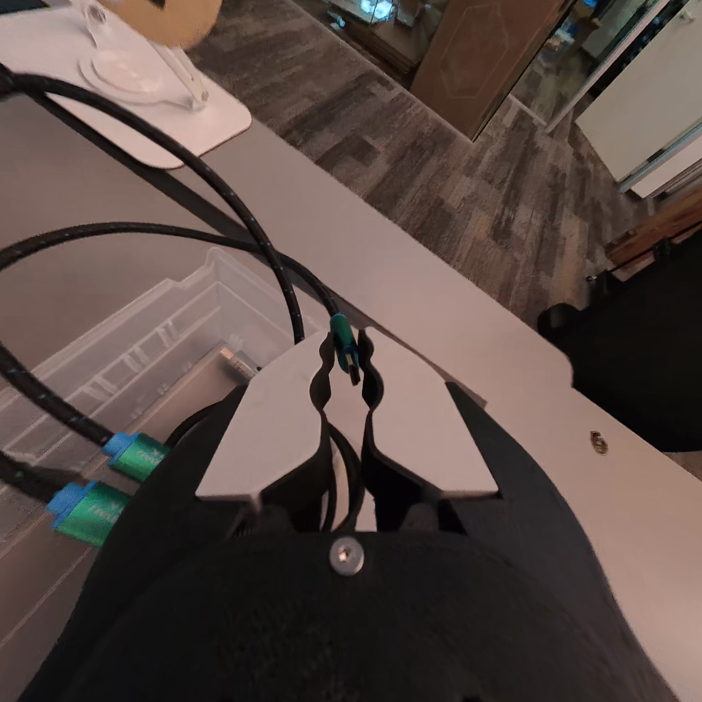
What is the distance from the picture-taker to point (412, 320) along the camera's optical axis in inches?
14.00

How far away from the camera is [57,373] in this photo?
0.133m

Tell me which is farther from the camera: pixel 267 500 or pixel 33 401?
pixel 33 401

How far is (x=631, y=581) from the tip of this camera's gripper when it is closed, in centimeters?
49.5

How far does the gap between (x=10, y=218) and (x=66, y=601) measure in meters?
0.286

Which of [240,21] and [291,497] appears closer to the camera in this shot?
[291,497]

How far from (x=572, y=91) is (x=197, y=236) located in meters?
5.456

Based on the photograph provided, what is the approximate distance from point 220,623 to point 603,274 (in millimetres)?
2532

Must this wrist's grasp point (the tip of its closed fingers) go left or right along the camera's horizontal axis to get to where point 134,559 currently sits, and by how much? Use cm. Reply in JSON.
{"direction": "left", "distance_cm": 3.8}

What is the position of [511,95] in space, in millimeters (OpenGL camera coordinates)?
(1560, 2489, -2866)

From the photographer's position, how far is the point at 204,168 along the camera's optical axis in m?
0.133

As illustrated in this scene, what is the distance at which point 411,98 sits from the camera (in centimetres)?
211.2

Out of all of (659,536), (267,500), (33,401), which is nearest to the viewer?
(267,500)

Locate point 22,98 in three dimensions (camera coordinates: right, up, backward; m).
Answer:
(-0.314, 0.241, -0.281)

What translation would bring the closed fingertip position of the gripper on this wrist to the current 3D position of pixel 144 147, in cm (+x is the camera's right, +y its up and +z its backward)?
(-21.3, 20.4, -16.1)

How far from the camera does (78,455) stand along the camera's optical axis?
186mm

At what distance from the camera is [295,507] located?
7.2cm

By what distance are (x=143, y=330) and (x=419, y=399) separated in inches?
6.34

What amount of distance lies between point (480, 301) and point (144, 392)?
40.0 cm

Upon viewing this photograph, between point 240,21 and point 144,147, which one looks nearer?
point 144,147

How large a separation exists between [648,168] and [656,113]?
0.474m

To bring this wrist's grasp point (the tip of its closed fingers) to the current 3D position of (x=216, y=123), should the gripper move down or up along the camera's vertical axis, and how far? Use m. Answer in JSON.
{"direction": "up", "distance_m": 0.266}

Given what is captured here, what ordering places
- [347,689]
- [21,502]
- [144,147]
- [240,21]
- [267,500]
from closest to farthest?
[347,689] → [267,500] → [21,502] → [144,147] → [240,21]

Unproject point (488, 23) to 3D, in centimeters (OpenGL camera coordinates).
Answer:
(79.4, 188.7, -169.9)

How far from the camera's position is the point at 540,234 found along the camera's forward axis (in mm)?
2017

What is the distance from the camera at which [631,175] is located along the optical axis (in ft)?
9.520

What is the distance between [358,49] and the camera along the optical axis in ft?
6.934
